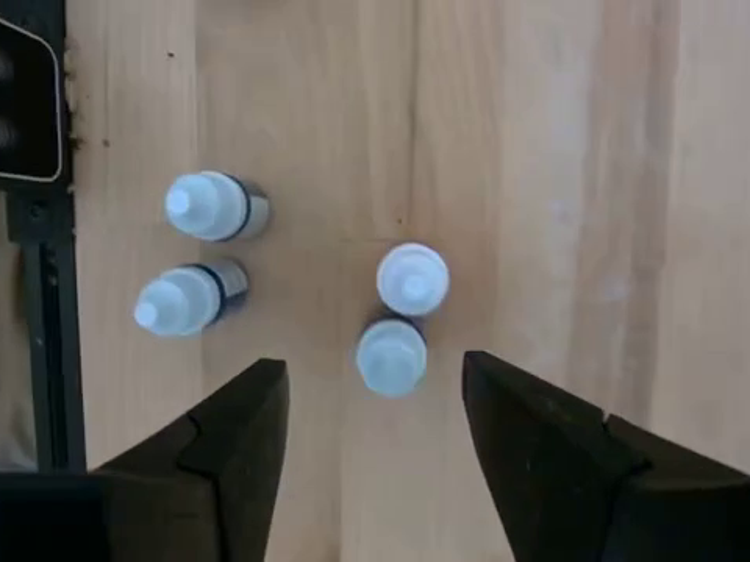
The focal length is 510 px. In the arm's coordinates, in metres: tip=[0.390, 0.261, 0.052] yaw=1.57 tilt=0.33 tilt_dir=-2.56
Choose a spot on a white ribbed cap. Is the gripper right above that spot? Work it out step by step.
White ribbed cap: pixel (411, 278)
Where the gripper would land: (381, 360)
Gap right in the image: about 0.007 m
Gap up in the image: about 0.019 m
Image right, in the arm's axes = (cos(yaw), sin(yaw)) = (cos(1.57), sin(1.57)) = (0.001, 1.000)
Image up, in the arm's axes = (-sin(yaw), cos(yaw)) = (-1.000, 0.001)
Move = gap right * image right + gap up * image up = 0.007 * (0.001, 1.000) + 0.019 * (-1.000, 0.001) = (-0.019, 0.007) m
Goal = tip + move = (0.390, 0.261) + (-0.019, 0.007) = (0.371, 0.268) m
Length of the move = sqrt((-0.019)^2 + 0.007^2) = 0.02025 m
Lined up (within 0.02 m)? 0.02025 >= 0.02, so no
